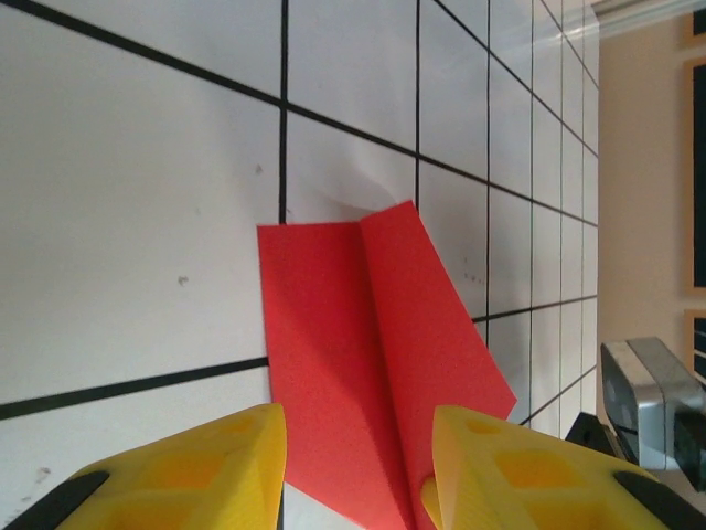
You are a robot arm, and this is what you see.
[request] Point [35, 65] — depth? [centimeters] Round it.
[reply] About 11 centimeters.
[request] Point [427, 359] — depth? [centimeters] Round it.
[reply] About 19 centimeters.
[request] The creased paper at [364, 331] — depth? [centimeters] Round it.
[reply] About 21 centimeters.
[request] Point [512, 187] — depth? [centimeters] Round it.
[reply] About 36 centimeters.
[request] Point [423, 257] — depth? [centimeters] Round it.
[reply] About 19 centimeters.
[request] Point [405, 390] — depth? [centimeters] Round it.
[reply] About 21 centimeters.
